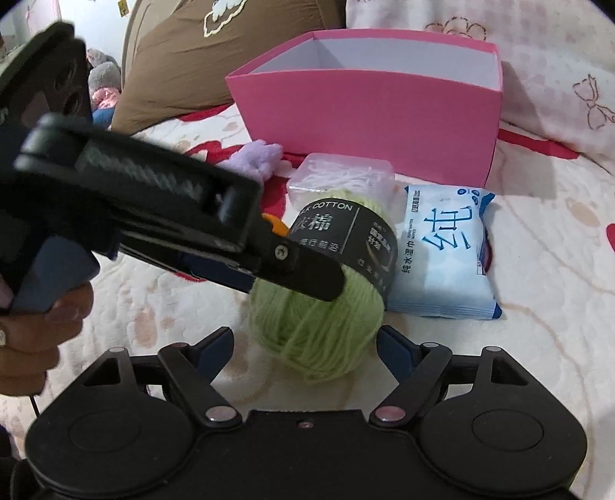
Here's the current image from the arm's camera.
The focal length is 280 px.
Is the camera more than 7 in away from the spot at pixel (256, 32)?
Yes.
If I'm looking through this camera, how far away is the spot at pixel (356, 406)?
Approximately 6 in.
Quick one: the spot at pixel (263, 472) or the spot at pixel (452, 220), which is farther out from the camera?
The spot at pixel (452, 220).
